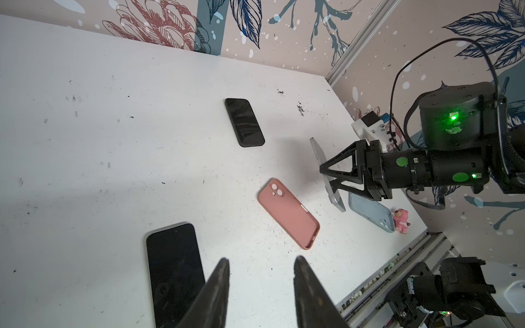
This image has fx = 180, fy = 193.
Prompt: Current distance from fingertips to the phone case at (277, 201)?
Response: About 12.9 in

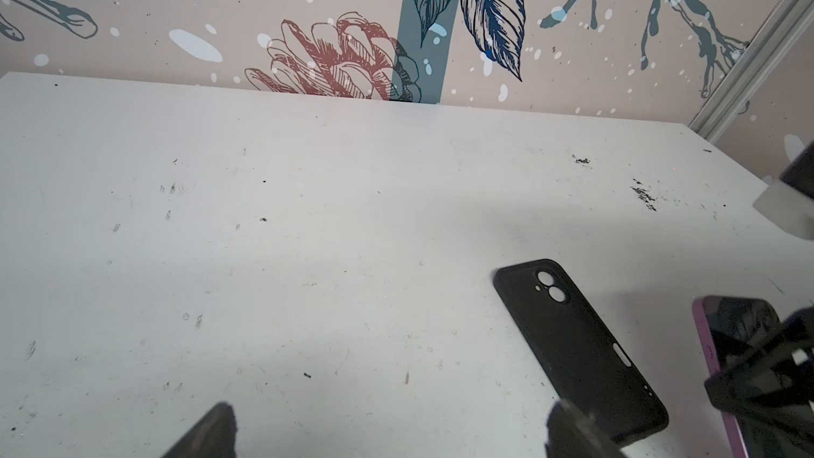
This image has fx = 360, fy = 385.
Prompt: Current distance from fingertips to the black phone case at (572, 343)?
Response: About 10.7 in

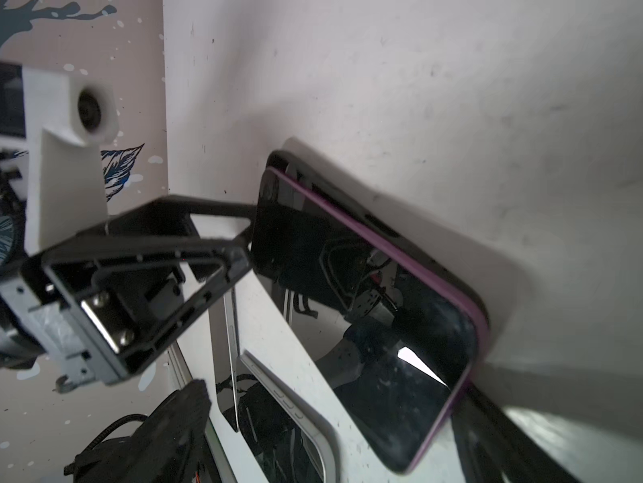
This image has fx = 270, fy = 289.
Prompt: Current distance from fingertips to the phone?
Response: About 1.3 in

